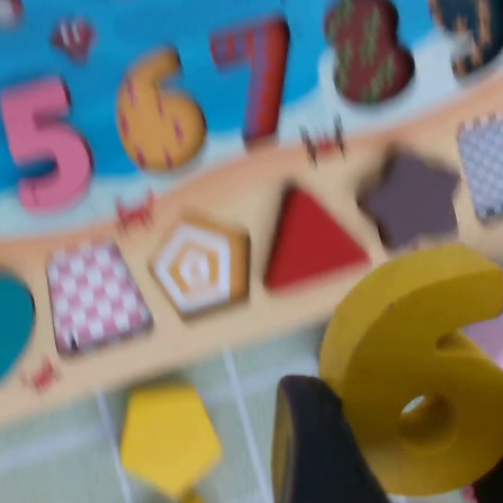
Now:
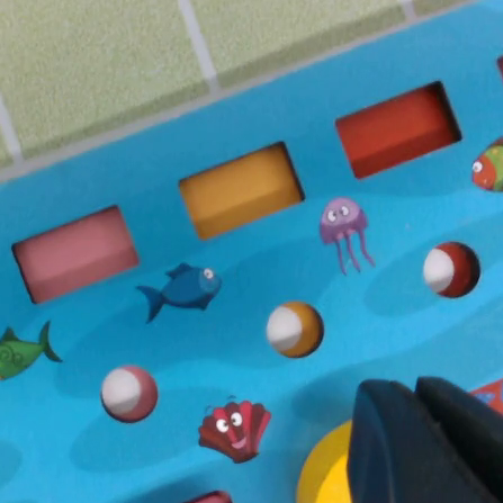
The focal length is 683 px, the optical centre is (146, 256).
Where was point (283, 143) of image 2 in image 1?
out of view
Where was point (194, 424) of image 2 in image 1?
[46, 31]
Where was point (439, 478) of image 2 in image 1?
on the gripper
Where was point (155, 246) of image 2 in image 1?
out of view
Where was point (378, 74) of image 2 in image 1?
out of view
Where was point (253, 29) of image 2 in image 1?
out of view
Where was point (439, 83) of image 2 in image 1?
out of view
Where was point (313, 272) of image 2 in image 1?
out of view
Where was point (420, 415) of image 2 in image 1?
on the gripper
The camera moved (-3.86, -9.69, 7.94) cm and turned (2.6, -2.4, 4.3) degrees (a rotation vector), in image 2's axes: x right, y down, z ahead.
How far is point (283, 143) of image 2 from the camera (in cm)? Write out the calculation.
Match in image 1: out of view, so can't triangulate
Estimated depth ≈ 15.1 cm
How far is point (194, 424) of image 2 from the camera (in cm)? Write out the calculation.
Match in image 1: (46, 31)
Lens distortion: small
Without the rotation = (46, 31) rotated by (-2.6, 2.4, -4.3) degrees = (61, 73)
Parallax in y = 73 − 424 = -351 px
Pixels from centre = 73 − 256 = -183 px
Depth = (focal length × move down − pixels from centre × move ahead) ÷ parallax = (683 × (-9.69) − (-183) × 7.94) ÷ (-351) = (-6618.27 − (-1453.02)) ÷ (-351) = -5165.25 ÷ (-351) = 14.7 cm
